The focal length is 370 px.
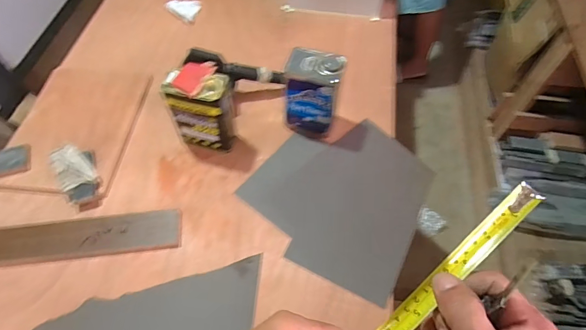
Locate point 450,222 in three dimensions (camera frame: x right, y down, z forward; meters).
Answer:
(0.608, 0.223, 1.455)

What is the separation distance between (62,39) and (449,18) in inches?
73.00

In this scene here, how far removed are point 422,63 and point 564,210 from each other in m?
0.840

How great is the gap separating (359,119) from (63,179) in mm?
883

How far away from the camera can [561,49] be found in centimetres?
109.8

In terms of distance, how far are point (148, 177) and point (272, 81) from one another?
48.3cm

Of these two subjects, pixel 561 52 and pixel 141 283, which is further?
pixel 561 52

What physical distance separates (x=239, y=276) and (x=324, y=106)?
0.511 m

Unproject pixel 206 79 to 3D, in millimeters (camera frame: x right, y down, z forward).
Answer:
(-216, -211, 903)

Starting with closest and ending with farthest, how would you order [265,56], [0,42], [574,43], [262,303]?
[262,303]
[574,43]
[265,56]
[0,42]

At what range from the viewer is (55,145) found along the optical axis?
3.461ft

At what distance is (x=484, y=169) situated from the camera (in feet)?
4.726

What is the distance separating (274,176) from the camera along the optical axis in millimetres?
1091

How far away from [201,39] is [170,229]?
712 millimetres

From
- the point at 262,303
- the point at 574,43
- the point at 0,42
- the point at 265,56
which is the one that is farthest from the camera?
the point at 0,42

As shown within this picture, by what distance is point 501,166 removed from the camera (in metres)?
1.316

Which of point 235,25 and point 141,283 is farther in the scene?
point 235,25

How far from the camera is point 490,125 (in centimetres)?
145.3

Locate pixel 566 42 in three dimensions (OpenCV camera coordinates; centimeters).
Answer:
(76.4, -34.3, 107.8)

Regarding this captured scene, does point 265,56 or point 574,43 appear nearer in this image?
point 574,43

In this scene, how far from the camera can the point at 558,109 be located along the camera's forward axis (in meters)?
1.312

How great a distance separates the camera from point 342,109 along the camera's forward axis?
1191mm

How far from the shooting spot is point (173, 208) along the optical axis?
99.5 cm
